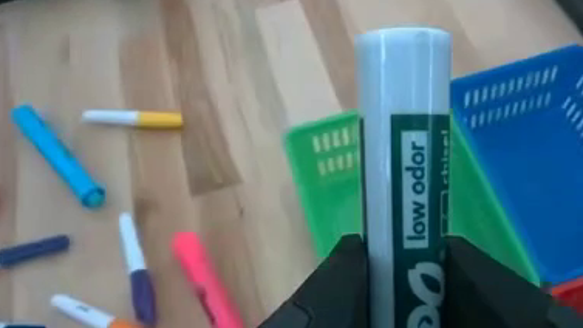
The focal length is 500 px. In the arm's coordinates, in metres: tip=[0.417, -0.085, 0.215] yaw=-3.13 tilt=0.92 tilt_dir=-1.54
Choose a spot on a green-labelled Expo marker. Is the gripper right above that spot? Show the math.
Green-labelled Expo marker: pixel (404, 164)
Going straight down, the gripper lands at: (403, 251)
Gap right in the picture: about -0.001 m
Gap up in the picture: about 0.006 m
Picture right, in the arm's axes = (cos(yaw), sin(yaw)) = (cos(-3.13), sin(-3.13)) = (-1.000, -0.012)
Picture up, in the arm's axes = (-sin(yaw), cos(yaw)) = (0.012, -1.000)
Move = gap right * picture right + gap up * picture up = -0.001 * (-1.000, -0.012) + 0.006 * (0.012, -1.000) = (0.001, -0.006) m
Target = tip + move = (0.417, -0.085) + (0.001, -0.006) = (0.418, -0.091) m
Length of the move = sqrt(0.001^2 + (-0.006)^2) = 0.006 m
Lined up (within 0.02 m)? 0.006 < 0.02, so yes
